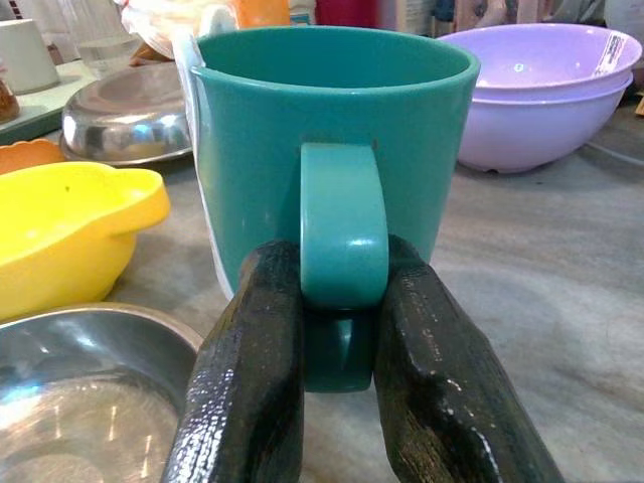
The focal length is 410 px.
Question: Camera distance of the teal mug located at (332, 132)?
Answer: Its depth is about 8.7 cm.

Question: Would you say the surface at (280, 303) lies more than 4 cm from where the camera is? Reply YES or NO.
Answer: YES

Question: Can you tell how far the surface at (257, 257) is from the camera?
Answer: Depth: 8.6 cm.

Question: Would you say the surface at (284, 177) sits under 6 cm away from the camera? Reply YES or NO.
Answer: NO

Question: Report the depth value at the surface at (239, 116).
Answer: I'd say 8.9 cm.

